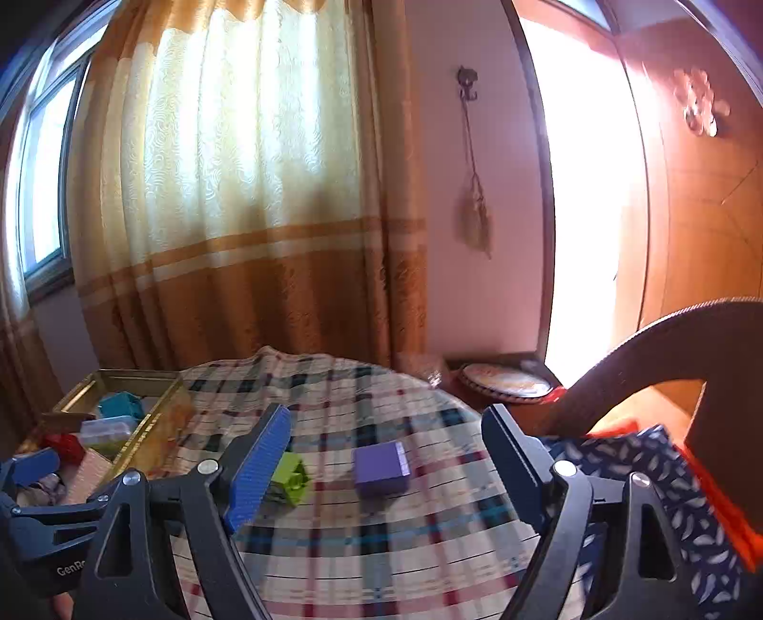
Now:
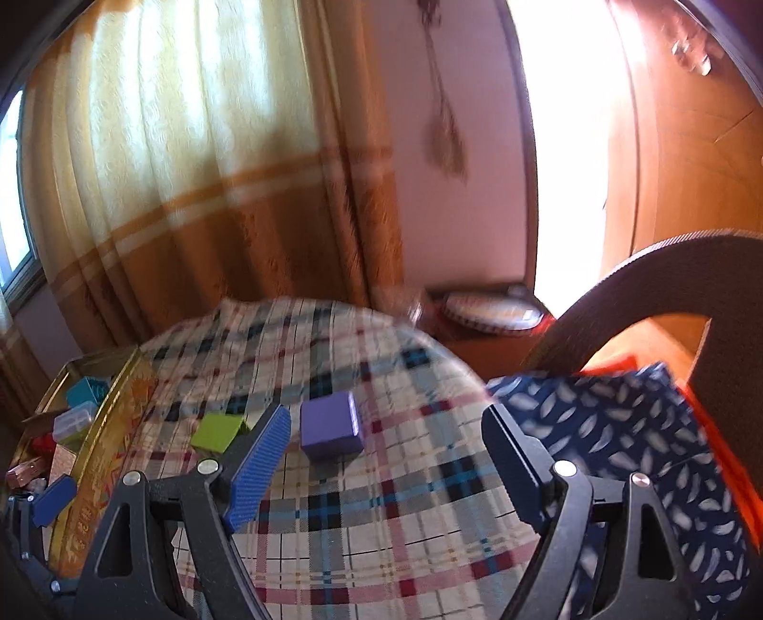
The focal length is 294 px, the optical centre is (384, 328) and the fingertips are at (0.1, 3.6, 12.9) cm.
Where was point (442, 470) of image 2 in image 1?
[478, 505]
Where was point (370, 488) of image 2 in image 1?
[416, 519]
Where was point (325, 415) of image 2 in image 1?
[376, 460]
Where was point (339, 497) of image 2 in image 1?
[387, 527]
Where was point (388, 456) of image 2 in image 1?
[431, 494]
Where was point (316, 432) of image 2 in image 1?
[368, 473]
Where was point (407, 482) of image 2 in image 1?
[448, 515]
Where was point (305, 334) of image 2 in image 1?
[349, 389]
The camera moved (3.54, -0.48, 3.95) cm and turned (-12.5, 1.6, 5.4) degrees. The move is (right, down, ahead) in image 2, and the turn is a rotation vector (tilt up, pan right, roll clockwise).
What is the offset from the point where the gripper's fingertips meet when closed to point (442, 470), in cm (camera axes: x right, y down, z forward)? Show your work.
Same point in image 1: (478, 505)
Lens distortion: too large to triangulate
Depth by eye ≈ 15.2 cm
Right of the camera ≈ 3.3 cm
Down from the camera ≈ 8.1 cm
Offset = (right, down, depth) - fingertips = (3.3, 8.1, 15.2) - (0.1, 3.6, 12.9) = (3.2, 4.5, 2.3) cm
Between the fingers? no
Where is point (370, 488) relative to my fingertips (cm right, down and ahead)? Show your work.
Same point in image 1: (416, 519)
Lens distortion: too large to triangulate
Depth by eye ≈ 15.4 cm
Right of the camera ≈ -0.8 cm
Down from the camera ≈ 9.3 cm
Offset = (right, down, depth) - fingertips = (-0.8, 9.3, 15.4) - (0.1, 3.6, 12.9) = (-0.9, 5.7, 2.5) cm
Between the fingers? no
